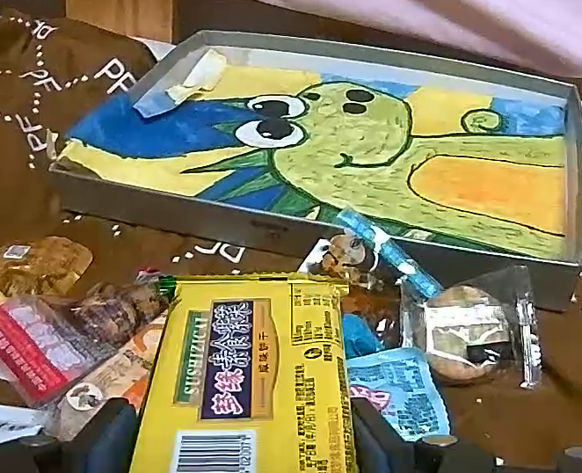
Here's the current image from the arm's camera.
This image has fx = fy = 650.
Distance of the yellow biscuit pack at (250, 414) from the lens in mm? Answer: 130
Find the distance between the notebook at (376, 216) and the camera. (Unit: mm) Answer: no notebook in this image
